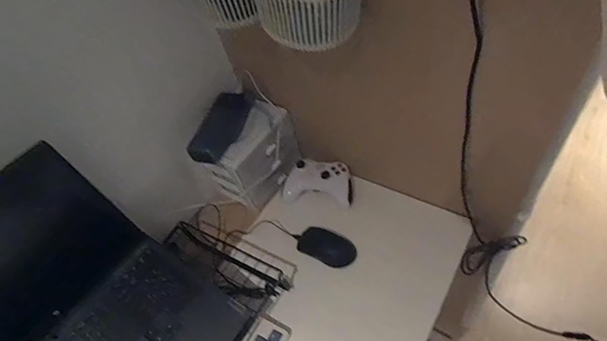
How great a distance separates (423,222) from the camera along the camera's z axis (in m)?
0.694

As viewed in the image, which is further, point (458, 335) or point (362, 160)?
point (458, 335)

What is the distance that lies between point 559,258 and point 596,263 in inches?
4.79

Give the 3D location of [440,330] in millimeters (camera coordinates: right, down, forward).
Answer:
(507, 587, 1278)

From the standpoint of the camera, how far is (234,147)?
70.9cm

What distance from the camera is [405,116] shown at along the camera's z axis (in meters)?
0.627

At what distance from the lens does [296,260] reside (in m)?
0.700

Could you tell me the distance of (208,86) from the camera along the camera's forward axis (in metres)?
0.775

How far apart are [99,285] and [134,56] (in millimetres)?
416

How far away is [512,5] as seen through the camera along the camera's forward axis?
410 mm

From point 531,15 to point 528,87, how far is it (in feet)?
0.325

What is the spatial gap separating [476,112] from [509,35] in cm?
11.6

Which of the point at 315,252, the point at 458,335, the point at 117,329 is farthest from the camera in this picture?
the point at 458,335

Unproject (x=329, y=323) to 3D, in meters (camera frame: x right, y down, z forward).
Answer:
(0.045, 0.267, 0.619)

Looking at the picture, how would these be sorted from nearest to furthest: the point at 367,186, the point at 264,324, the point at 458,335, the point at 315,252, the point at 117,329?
the point at 117,329 → the point at 264,324 → the point at 315,252 → the point at 367,186 → the point at 458,335

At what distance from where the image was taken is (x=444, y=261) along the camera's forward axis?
65.2cm

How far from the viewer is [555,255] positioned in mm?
1343

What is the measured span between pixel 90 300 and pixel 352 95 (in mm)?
533

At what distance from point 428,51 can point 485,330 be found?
1140 mm

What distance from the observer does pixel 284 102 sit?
2.453ft

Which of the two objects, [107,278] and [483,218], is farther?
[483,218]

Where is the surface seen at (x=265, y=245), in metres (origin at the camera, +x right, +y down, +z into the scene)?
(-0.075, 0.152, 0.731)
